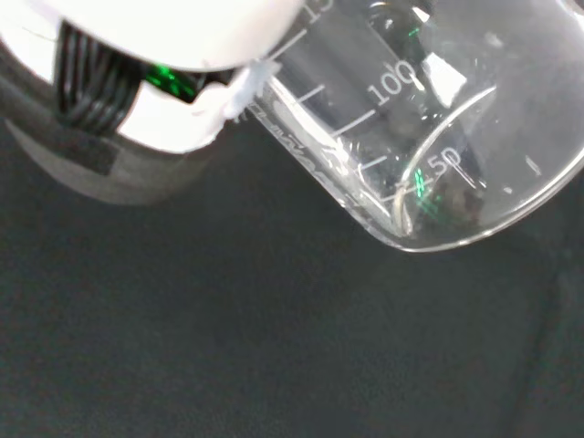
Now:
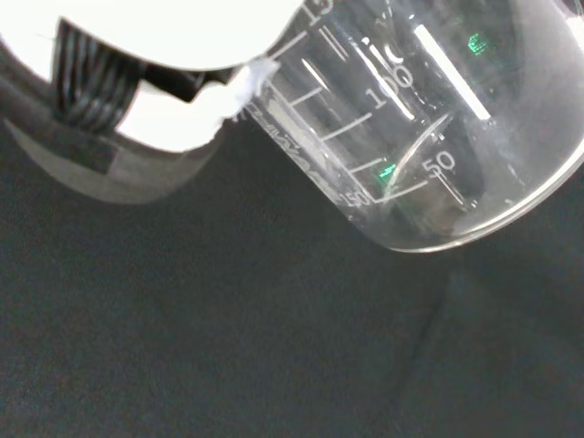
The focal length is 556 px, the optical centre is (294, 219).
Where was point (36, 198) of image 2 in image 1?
[81, 239]
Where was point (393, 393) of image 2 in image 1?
[509, 425]
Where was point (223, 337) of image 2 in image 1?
[291, 369]
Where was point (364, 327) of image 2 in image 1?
[459, 348]
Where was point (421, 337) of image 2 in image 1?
[533, 355]
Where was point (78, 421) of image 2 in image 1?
out of view
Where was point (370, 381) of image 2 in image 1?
[477, 412]
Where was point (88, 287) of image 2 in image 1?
[141, 326]
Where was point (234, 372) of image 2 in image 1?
[309, 409]
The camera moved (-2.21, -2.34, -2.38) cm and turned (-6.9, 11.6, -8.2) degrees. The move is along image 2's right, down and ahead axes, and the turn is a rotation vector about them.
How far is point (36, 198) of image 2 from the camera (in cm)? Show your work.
In image 1: (81, 239)
Lens distortion: small
Corrected for the turn = (81, 239) rotated by (6.9, -11.6, 8.2) degrees = (-58, 128)
Shift in x = -58 - 36 = -94 px
Pixels from centre = -58 - 294 = -352 px
Depth = (focal length * move right - pixels from centre * move ahead) / shift = (556 * (-2.21) - (-352) * (-2.38)) / (-94) = (-1228.76 - 837.76) / (-94) = -2066.52 / (-94) = 22.0 cm
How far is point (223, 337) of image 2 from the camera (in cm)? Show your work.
In image 1: (291, 369)
Lens distortion: small
Corrected for the turn = (291, 369) rotated by (6.9, -11.6, 8.2) degrees = (162, 292)
Shift in x = 162 - 223 = -61 px
Pixels from centre = 162 - 294 = -132 px
Depth = (focal length * move right - pixels from centre * move ahead) / shift = (556 * (-2.21) - (-132) * (-2.38)) / (-61) = (-1228.76 - 314.16) / (-61) = -1542.92 / (-61) = 25.3 cm
